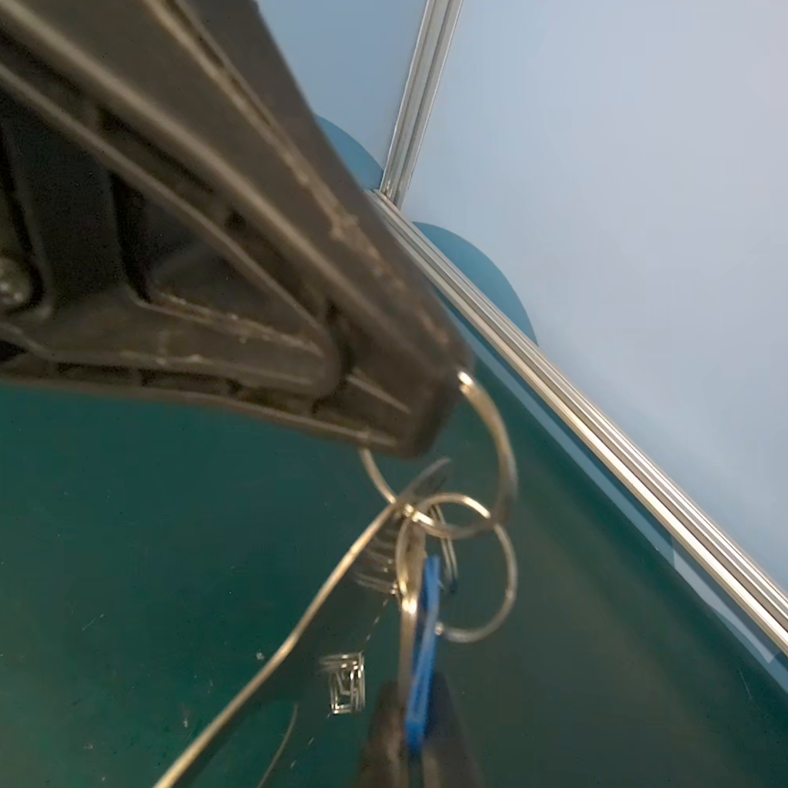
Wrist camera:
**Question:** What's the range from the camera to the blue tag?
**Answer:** 3.2 inches

